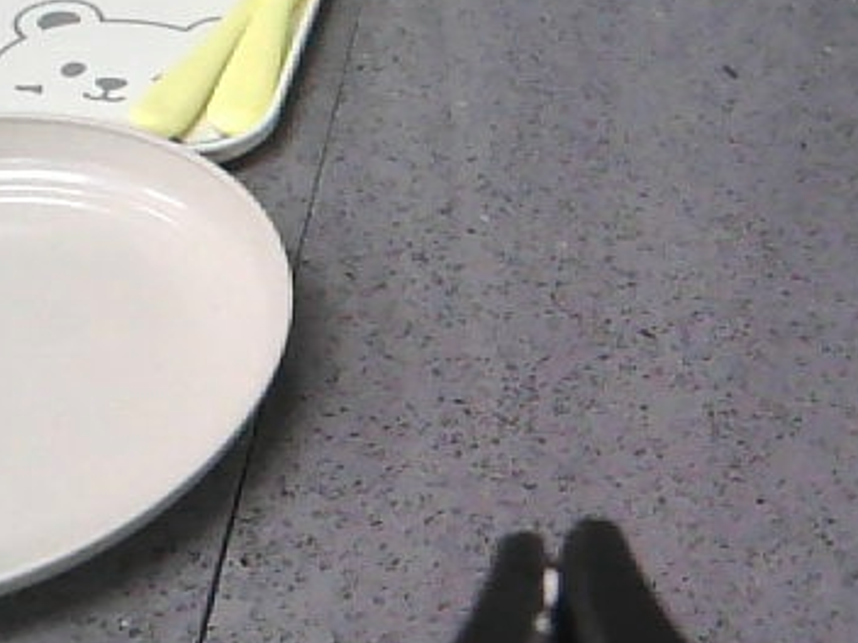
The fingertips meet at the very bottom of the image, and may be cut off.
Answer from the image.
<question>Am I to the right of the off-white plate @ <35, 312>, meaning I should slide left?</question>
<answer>yes</answer>
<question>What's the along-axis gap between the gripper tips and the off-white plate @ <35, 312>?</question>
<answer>approximately 265 mm</answer>
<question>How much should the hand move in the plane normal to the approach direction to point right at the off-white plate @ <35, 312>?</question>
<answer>left by 172 mm; down by 73 mm</answer>
